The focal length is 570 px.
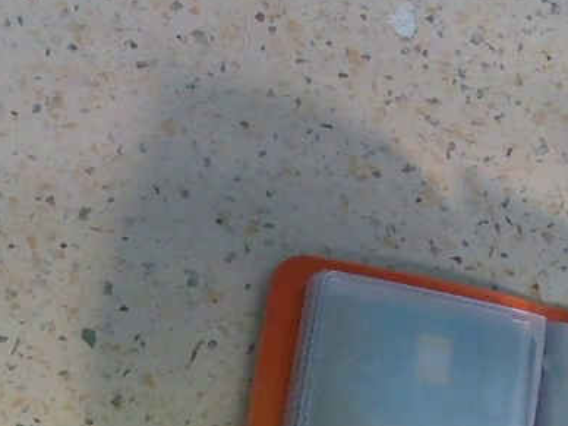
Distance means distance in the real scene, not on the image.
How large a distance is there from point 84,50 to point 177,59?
23 millimetres

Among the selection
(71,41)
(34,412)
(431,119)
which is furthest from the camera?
(431,119)

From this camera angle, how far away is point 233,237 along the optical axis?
0.139m

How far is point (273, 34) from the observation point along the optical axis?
0.502 ft

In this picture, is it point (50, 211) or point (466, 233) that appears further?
point (466, 233)

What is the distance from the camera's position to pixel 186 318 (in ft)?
0.431

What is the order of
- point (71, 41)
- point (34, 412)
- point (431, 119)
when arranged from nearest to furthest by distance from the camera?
1. point (34, 412)
2. point (71, 41)
3. point (431, 119)

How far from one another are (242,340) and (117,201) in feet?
0.146

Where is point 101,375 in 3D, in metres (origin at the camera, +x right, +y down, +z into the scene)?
(-0.041, 0.037, 0.124)

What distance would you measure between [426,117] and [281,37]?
44 millimetres

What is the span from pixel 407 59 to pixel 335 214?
0.049 metres

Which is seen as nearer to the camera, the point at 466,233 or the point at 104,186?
the point at 104,186

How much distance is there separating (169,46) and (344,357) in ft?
0.286

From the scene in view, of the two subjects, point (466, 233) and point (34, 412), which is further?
point (466, 233)

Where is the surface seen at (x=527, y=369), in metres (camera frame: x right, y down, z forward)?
(0.056, 0.036, 0.136)

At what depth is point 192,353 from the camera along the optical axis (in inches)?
5.12

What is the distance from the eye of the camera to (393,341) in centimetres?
12.7

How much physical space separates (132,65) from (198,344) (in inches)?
2.78

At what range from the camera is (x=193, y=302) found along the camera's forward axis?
5.22 inches

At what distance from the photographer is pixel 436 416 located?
126 mm

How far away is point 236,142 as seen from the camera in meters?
0.144

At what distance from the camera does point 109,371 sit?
4.89 inches

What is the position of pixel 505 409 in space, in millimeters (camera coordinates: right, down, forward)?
(50, 45, 132)
